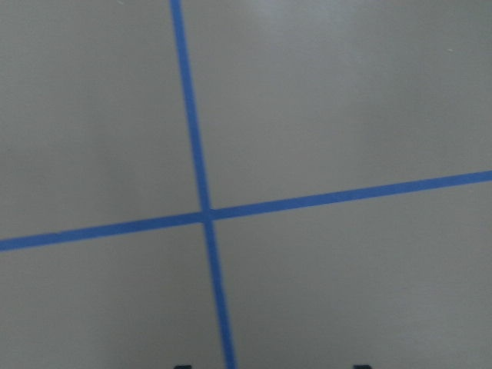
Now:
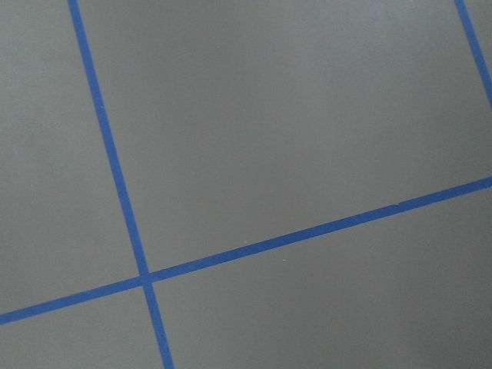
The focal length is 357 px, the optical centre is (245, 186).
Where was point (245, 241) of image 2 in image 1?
out of view
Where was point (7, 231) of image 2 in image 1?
out of view
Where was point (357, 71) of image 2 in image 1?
[48, 76]
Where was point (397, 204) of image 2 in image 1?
[64, 234]
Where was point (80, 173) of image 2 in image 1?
out of view
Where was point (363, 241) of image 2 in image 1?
[16, 272]
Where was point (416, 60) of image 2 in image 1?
[119, 74]
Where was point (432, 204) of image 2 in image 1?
[106, 239]
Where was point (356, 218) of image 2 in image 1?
[13, 244]
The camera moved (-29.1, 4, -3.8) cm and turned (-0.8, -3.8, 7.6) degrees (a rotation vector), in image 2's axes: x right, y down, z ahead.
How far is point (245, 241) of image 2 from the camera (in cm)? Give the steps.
Same point in image 1: out of view, so can't triangulate
Depth: about 36.7 cm
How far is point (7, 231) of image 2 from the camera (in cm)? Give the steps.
Same point in image 1: out of view, so can't triangulate
Depth: about 36.9 cm
